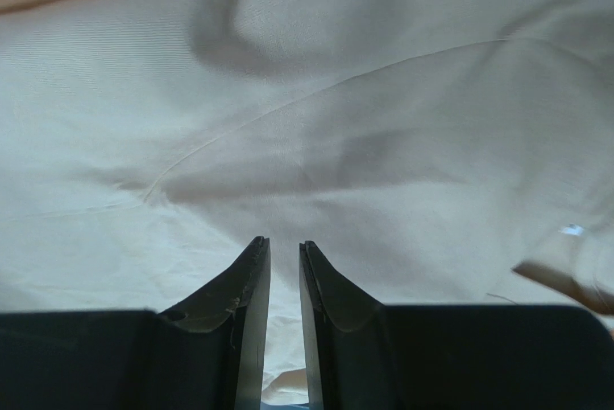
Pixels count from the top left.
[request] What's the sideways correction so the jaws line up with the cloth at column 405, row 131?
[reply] right by 5.6 centimeters
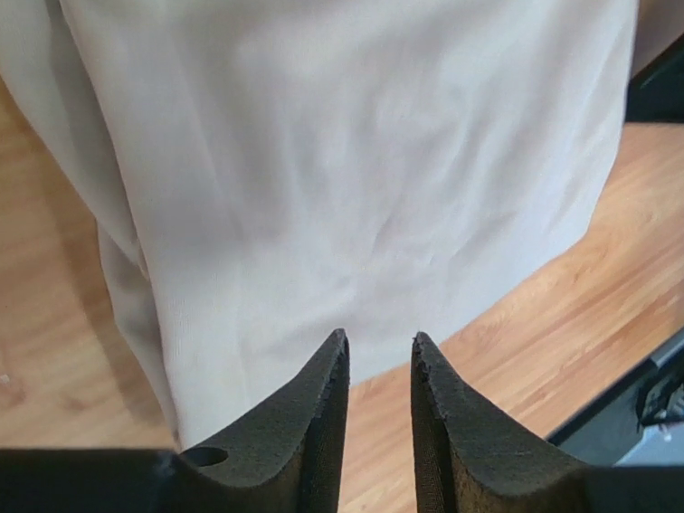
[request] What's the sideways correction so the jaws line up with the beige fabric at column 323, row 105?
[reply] left by 1.9 centimeters
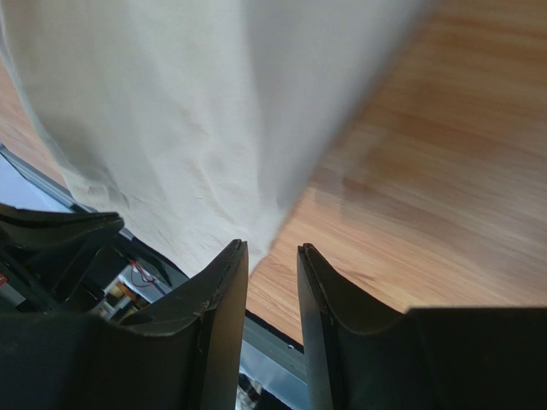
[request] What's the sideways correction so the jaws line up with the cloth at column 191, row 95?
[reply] left by 3.3 centimeters
